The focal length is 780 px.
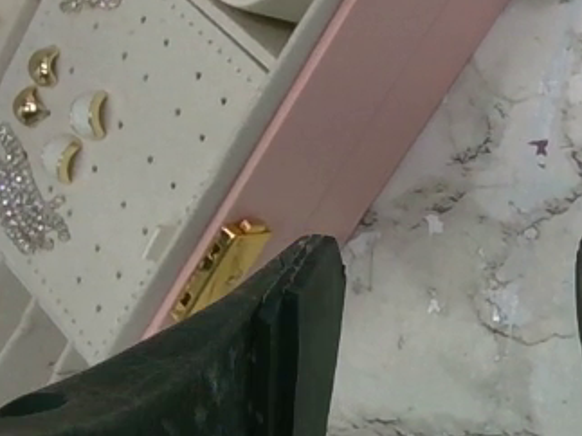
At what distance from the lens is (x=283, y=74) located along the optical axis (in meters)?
0.199

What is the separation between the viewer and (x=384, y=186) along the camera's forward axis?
278 millimetres

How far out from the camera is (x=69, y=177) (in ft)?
0.831

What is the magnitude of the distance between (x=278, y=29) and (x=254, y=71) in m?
0.016

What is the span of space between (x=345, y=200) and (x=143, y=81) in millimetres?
73

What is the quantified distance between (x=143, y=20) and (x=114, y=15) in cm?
1.2

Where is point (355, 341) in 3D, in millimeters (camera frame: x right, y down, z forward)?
(24, 45, 290)

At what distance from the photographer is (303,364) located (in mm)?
121

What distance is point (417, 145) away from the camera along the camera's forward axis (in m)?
0.270

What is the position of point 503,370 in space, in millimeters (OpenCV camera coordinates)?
(70, 51, 255)

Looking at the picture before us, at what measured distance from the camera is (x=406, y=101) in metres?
0.245

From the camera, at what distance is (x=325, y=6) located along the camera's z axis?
0.623 feet

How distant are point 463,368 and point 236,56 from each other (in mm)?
129

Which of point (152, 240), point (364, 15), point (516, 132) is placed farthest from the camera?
point (516, 132)

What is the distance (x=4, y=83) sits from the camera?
0.903 feet

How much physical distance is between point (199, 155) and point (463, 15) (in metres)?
0.088

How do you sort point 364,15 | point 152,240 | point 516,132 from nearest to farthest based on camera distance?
point 364,15, point 152,240, point 516,132

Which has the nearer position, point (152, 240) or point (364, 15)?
point (364, 15)

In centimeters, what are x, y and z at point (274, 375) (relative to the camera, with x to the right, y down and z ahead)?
(-0.2, 2.0, 10.7)

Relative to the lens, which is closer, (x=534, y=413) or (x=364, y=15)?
(x=364, y=15)

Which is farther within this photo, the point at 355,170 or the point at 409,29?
the point at 355,170

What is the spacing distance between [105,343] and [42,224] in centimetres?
4.4

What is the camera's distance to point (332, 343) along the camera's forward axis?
0.475 feet
